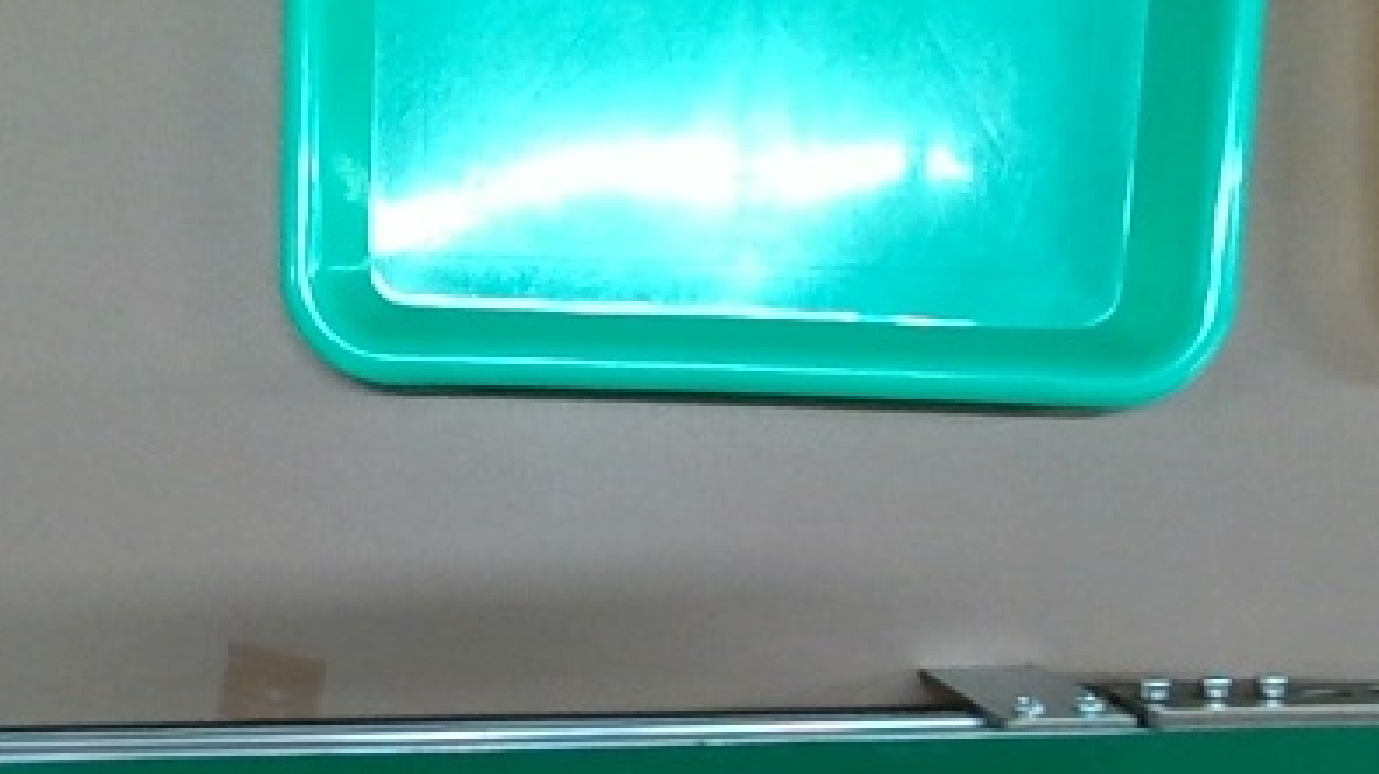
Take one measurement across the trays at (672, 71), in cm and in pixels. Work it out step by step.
Actual size ≈ 25.2 cm
Edges: (285, 71), (1258, 71)
Apparent size = 1258 − 285 = 973 px
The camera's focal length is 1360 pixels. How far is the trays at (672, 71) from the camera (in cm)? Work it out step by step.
Depth = focal length × actual size / apparent size = 1360 × 25.2 / 973 = 35.2 cm
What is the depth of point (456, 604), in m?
0.397
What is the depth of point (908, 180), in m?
0.375
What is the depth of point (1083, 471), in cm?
38.5
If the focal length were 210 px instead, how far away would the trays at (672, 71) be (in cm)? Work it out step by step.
Depth = focal length × actual size / apparent size = 210 × 25.2 / 973 = 5.4 cm
